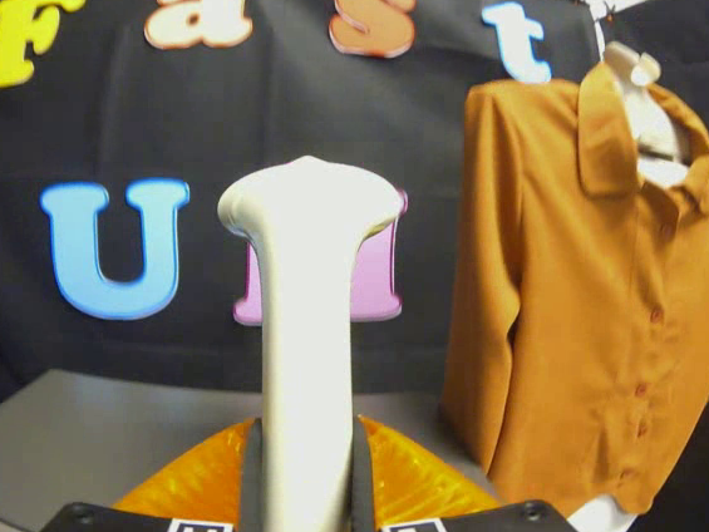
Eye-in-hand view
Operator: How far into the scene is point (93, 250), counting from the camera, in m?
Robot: 0.712 meters
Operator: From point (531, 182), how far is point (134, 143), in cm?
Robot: 72.4 centimeters
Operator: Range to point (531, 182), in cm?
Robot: 32.8 centimeters
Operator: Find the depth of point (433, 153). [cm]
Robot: 88.2 centimeters
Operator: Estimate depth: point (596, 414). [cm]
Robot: 35.0 centimeters
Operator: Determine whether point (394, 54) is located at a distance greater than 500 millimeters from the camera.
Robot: yes
